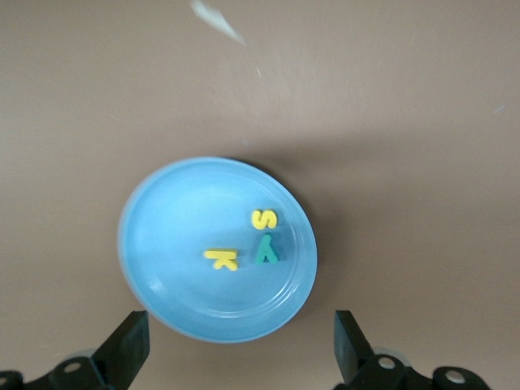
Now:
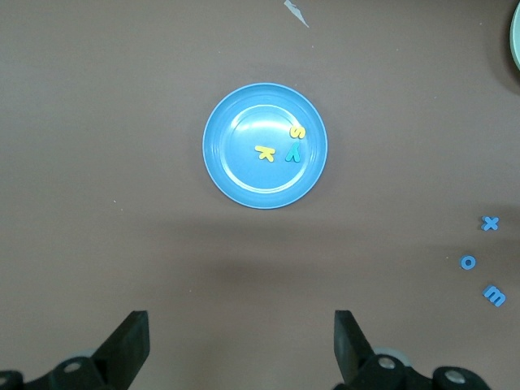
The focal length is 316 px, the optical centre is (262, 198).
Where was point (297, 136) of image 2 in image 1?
[266, 227]
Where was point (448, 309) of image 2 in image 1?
out of view
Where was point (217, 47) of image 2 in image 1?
[104, 114]
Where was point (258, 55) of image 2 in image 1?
[171, 110]
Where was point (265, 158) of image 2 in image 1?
[223, 266]
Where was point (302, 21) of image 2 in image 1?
[229, 32]
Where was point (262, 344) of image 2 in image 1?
out of view
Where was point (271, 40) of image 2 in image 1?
[185, 79]
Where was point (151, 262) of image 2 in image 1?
out of view
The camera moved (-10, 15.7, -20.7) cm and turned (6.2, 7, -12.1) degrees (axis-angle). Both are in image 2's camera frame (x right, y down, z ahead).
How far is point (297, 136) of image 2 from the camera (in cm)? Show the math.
Same point in image 1: (266, 227)
Lens distortion: small
With the camera's turn undone = (266, 227) rotated by (-6.2, -7, 12.1) degrees = (217, 258)
Parallax in y = 258 - 136 = 122 px
Pixels from centre = 258 - 198 = 60 px
Depth = (focal length × move down - pixels from centre × move ahead) / parallax = (316 × 15.7 - 60 × (-20.7)) / 122 = (4961.2 - (-1242)) / 122 = 6203.2 / 122 = 50.8 cm
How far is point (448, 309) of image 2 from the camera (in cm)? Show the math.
Same point in image 1: out of view, so can't triangulate
Estimated depth ≈ 55.9 cm
